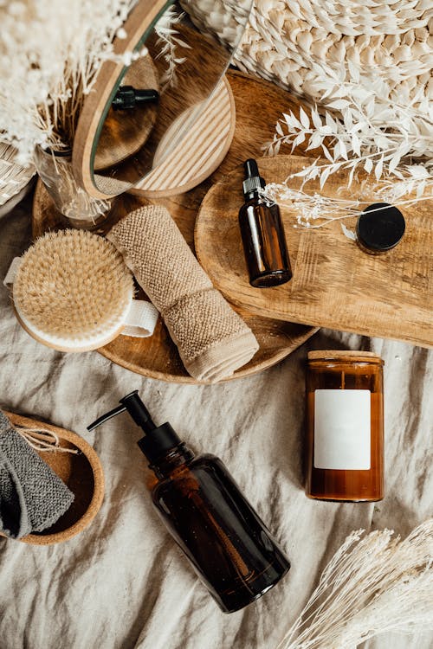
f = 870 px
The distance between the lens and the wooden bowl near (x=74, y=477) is 97.5 cm.
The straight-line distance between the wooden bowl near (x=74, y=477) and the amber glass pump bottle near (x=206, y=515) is 16.1 cm.
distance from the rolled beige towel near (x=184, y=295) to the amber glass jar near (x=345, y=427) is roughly 21.9 cm
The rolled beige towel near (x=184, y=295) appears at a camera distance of 89.5 cm.
